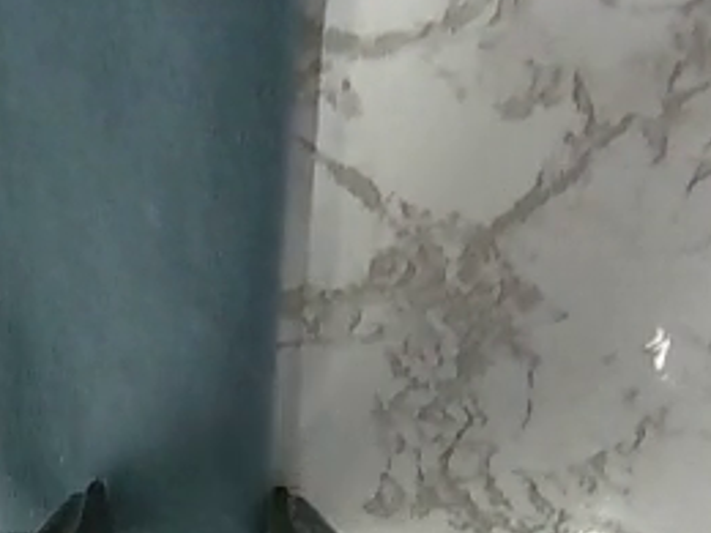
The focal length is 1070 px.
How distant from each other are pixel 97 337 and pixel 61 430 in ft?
0.057

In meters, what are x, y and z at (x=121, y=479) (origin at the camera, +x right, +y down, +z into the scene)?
(-0.032, 0.029, 0.143)

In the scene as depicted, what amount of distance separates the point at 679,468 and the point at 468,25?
0.059m

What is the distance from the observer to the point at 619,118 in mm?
116

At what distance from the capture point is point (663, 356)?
0.416 ft

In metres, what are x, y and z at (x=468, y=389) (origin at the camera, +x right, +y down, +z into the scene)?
(0.014, 0.015, 0.134)

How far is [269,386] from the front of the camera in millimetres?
136

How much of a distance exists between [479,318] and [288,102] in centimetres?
3.4

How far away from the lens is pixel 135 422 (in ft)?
0.451

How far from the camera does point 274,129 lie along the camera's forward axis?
121 mm

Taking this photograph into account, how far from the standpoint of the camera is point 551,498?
13.8 cm

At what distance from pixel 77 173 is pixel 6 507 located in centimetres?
5.5

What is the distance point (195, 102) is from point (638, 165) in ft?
0.155

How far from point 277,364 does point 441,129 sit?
3.8 centimetres

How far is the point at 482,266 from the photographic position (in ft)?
0.413

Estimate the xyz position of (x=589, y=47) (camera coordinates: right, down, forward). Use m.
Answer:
(0.023, -0.022, 0.114)

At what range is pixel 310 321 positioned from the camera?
134 millimetres

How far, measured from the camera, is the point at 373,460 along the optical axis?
0.462 ft
